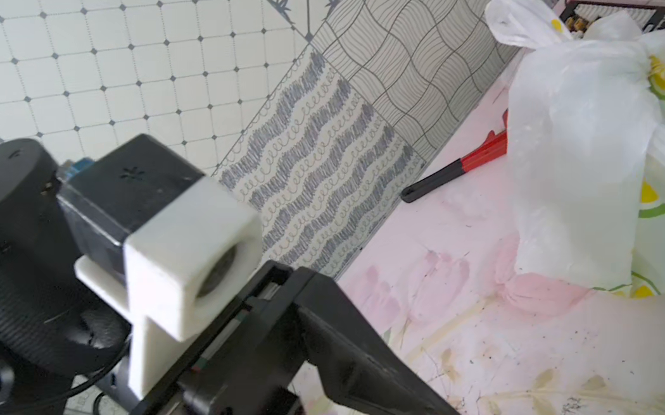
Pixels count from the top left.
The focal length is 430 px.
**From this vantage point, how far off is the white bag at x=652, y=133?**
Roughly 28.1 cm.

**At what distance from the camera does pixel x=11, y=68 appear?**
Roughly 47.1 cm.

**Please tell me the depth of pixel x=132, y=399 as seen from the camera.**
Roughly 18.5 cm.

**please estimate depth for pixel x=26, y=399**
Roughly 20.9 cm.

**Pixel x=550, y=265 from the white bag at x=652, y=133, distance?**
Roughly 16.9 cm.

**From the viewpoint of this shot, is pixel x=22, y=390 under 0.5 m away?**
Yes.

